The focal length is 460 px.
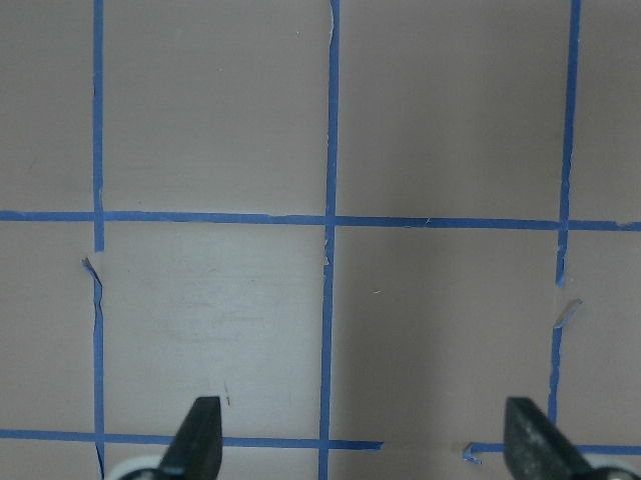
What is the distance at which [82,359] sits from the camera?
0.496 meters

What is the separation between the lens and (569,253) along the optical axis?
48.3cm

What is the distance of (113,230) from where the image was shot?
487 millimetres

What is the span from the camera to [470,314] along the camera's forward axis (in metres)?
0.488

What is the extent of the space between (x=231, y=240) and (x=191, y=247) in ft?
0.141

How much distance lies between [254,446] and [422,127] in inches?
15.05

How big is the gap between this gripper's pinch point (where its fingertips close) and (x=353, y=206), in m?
0.336

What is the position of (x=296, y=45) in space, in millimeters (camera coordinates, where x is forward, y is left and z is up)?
(473, 29, 198)

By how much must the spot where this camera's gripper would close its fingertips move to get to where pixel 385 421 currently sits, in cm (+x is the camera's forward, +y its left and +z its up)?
(33.6, -5.2, -13.7)

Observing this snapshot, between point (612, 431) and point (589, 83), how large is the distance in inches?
14.51

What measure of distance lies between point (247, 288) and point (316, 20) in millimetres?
285

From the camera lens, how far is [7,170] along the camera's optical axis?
0.484m

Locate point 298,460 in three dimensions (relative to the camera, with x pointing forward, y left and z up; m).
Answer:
(0.500, 0.028, -0.239)

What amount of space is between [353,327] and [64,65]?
40.5 centimetres

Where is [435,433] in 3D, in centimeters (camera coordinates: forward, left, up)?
(49.6, -11.8, -20.9)

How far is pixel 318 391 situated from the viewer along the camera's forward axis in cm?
49.5

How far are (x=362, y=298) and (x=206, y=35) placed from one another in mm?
316

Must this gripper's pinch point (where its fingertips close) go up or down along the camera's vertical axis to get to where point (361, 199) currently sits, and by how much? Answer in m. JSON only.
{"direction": "up", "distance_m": 0.100}

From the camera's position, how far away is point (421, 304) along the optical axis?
48.8 centimetres

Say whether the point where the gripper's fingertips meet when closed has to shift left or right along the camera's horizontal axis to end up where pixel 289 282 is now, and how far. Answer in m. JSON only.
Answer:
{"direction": "left", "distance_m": 0.049}

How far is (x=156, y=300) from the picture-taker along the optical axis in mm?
491

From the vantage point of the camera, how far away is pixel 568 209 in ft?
1.574
